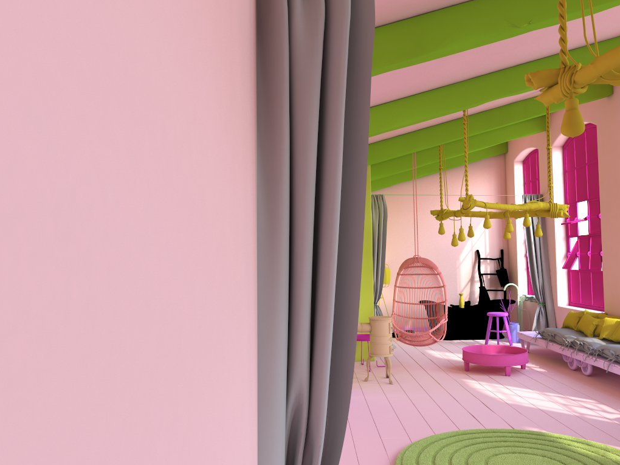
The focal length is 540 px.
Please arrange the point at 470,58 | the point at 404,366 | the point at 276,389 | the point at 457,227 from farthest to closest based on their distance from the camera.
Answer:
the point at 457,227
the point at 404,366
the point at 470,58
the point at 276,389

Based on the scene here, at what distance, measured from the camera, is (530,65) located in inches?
220

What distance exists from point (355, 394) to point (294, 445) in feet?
15.7

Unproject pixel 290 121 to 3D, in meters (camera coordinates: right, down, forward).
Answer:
(-0.06, -0.36, 1.77)

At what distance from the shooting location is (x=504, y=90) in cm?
557

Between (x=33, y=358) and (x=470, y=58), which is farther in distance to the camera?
(x=470, y=58)

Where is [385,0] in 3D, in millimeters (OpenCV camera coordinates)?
(441, -1364, 3182)

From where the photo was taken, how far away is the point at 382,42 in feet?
11.6

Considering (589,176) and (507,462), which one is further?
(589,176)

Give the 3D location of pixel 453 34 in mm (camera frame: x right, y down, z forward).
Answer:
(934, -1289, 3533)

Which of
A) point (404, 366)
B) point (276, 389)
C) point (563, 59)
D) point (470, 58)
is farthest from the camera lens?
point (404, 366)

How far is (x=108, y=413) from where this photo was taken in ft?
1.42

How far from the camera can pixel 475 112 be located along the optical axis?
24.6 ft

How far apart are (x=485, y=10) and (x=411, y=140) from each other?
4058 millimetres

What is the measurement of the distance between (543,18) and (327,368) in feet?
9.81

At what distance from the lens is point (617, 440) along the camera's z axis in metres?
4.57

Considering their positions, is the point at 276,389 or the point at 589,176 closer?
the point at 276,389

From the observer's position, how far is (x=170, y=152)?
25.6 inches

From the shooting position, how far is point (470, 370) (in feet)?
24.8

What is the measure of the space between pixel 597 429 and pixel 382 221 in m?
5.49

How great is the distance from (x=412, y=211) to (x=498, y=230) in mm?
1921

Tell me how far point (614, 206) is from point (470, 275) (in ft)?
14.3

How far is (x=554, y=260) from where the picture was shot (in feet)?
31.2
